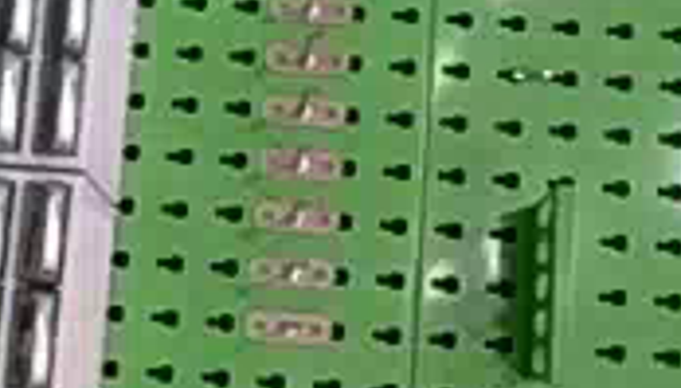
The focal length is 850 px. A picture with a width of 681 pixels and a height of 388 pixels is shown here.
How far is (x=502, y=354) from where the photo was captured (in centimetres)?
77.3

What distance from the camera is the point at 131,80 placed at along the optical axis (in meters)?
0.79

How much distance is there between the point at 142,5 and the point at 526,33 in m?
0.36

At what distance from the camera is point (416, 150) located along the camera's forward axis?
803 millimetres

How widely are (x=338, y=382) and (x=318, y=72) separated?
28.8 centimetres

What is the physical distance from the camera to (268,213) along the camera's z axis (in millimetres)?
777

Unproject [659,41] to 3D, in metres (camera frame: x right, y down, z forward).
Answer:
(0.292, -0.140, 0.846)

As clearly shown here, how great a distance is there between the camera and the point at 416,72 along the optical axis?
2.722 ft

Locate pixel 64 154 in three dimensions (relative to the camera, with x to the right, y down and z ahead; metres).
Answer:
(-0.205, -0.030, 0.613)

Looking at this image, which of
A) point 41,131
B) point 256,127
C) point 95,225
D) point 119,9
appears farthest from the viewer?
point 256,127

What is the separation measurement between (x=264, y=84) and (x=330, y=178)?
0.356 ft

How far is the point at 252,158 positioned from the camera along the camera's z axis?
0.79 meters

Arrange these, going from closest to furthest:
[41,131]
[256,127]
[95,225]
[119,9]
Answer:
[41,131], [95,225], [119,9], [256,127]

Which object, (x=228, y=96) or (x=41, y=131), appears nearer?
(x=41, y=131)

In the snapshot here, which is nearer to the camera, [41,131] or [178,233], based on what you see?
[41,131]

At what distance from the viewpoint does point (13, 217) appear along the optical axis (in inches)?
23.39

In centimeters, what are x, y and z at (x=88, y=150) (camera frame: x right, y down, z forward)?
(-19.4, -3.3, 63.5)

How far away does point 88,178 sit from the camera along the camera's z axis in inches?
25.16

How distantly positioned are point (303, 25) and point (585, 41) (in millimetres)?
263

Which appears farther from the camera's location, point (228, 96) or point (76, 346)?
point (228, 96)

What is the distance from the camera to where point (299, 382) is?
2.458 ft

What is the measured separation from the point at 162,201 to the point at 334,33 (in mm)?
227

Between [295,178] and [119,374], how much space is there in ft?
0.79
